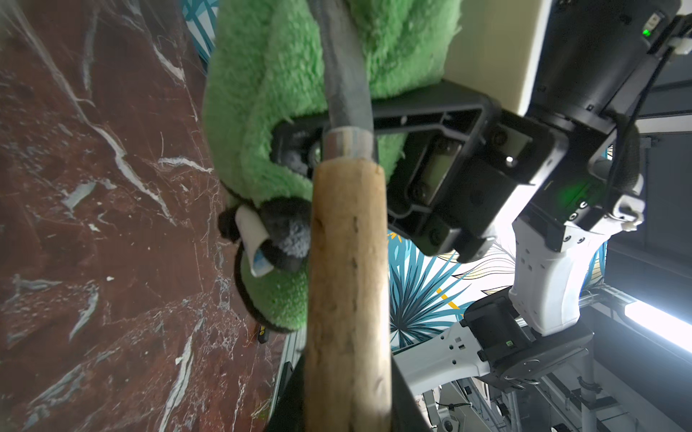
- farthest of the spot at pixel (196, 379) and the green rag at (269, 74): The spot at pixel (196, 379).
